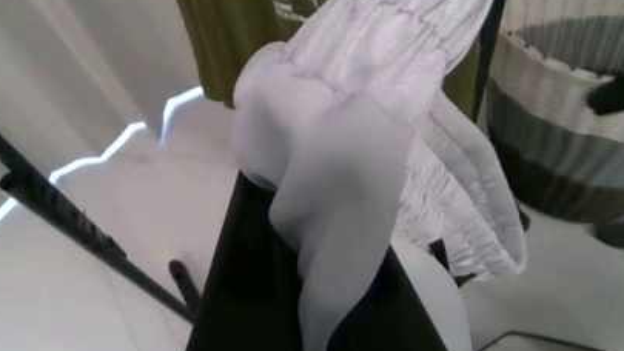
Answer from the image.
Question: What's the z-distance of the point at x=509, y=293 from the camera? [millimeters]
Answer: 1147 mm.

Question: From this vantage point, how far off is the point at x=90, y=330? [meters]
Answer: 1.192 m.

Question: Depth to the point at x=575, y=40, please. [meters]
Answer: 1.149 m.

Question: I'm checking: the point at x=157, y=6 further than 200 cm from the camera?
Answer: No.

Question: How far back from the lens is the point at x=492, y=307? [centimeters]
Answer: 113.6 cm.

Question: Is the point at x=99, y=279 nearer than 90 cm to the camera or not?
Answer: No.

